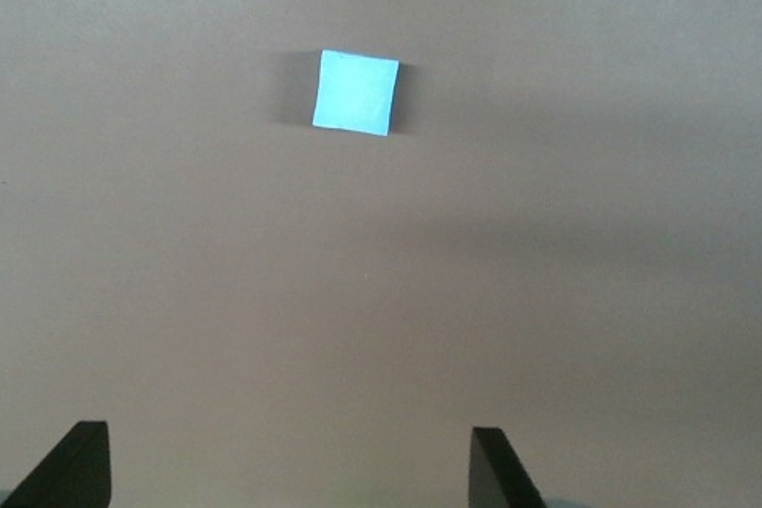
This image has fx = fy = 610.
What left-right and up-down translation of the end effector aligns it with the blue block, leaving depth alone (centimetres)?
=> Roughly 3.2 cm right and 14.8 cm up.
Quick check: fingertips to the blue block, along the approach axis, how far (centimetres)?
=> Roughly 33.1 cm ahead of the tips.
